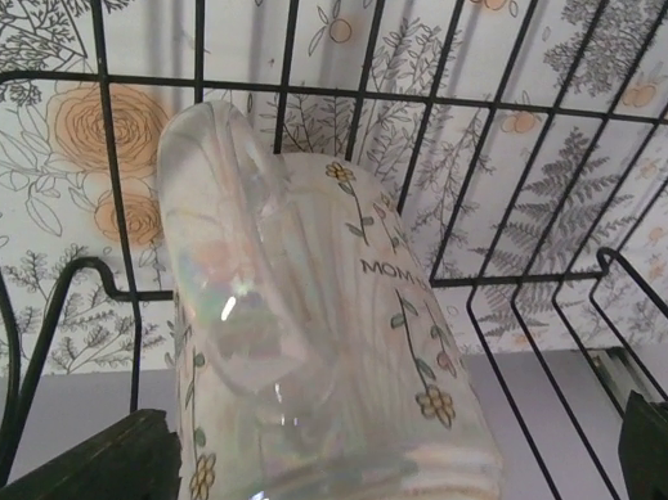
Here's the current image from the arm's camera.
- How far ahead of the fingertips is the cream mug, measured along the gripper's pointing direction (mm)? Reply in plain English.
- 16 millimeters in the pointing direction.
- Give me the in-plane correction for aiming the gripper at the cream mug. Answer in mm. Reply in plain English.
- That's 15 millimeters to the left and 20 millimeters down.
